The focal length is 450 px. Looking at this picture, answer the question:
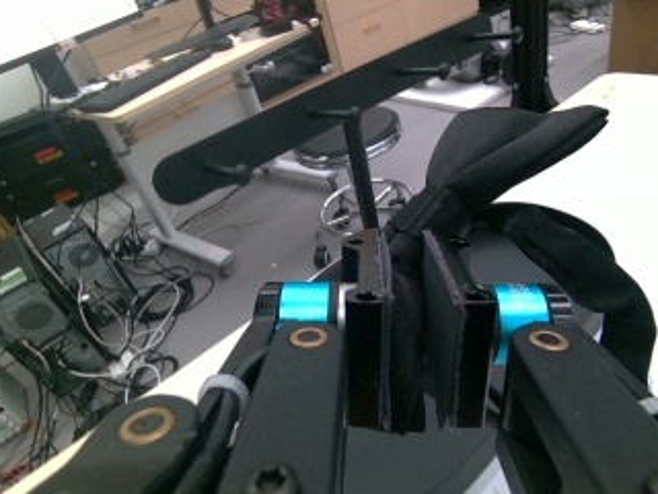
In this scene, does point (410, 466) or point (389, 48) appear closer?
point (410, 466)

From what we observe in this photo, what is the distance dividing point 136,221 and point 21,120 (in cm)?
82.6

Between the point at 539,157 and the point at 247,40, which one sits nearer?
the point at 539,157

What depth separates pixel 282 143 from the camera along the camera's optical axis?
23.4 cm

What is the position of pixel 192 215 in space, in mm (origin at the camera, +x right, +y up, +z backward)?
(-619, 146, -2086)

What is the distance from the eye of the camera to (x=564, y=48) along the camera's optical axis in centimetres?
249.2

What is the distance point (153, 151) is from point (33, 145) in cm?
105.3

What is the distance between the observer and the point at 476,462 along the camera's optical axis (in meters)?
0.235

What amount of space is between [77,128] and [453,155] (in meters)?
2.694

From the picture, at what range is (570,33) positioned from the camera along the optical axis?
8.741ft

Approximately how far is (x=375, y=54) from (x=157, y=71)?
1.884 meters

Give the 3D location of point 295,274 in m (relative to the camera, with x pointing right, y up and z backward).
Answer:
(-0.111, -0.093, -1.519)

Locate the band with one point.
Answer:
(531, 145)

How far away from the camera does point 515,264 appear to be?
1.223 ft

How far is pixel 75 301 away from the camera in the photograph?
1423 millimetres

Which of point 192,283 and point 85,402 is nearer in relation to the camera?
point 85,402

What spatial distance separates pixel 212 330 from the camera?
4.640ft

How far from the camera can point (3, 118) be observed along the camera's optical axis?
2490 mm
